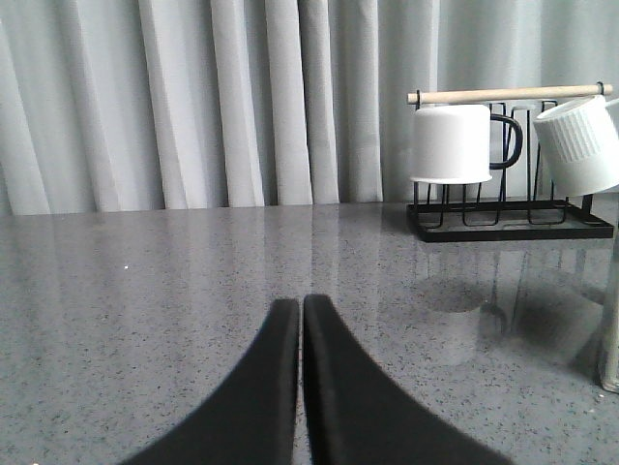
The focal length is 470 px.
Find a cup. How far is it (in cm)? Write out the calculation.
Location: (450, 133)
Endpoints: (466, 105), (466, 183)
Apparent size = 183 − 105 = 78 px
Real size ≈ 8.9 cm
Depth = focal length × real size ÷ apparent size = 470 × 8.9 ÷ 78 = 53.6 cm
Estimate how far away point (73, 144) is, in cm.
78.5
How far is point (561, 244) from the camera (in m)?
0.568
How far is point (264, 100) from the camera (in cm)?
77.9
